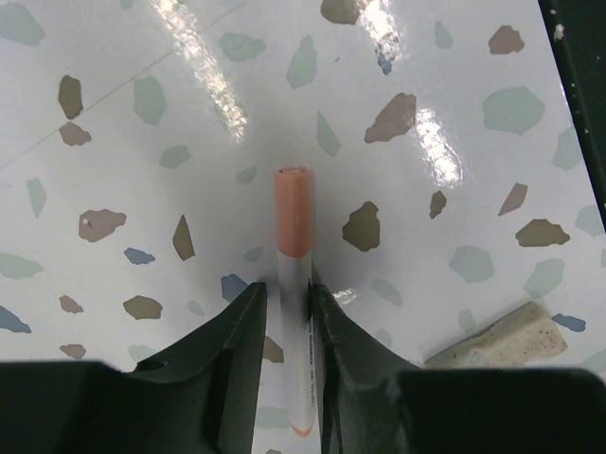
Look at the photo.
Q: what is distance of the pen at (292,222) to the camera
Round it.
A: 13cm
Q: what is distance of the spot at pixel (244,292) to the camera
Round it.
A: 13cm
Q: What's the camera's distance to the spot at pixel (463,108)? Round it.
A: 12cm
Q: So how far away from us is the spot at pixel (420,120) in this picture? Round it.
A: 13cm
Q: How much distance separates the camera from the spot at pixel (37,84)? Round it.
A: 12cm
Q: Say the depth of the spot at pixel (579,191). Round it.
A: 13cm
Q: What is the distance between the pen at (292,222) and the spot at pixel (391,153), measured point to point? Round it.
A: 4cm
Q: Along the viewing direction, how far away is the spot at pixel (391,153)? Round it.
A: 13cm
